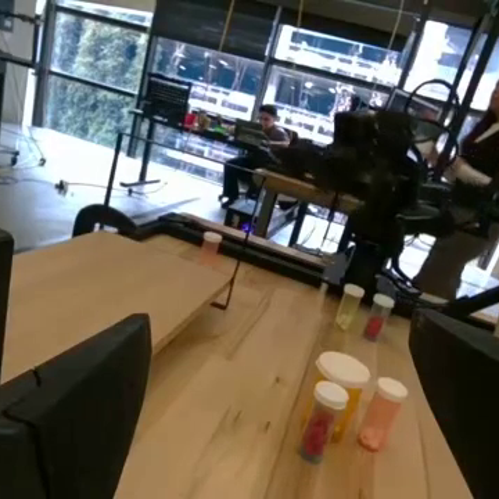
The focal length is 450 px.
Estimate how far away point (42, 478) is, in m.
0.06
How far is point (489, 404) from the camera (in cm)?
7.7
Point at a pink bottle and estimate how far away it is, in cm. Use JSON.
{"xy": [390, 395], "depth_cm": 38.1}
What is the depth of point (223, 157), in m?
3.44
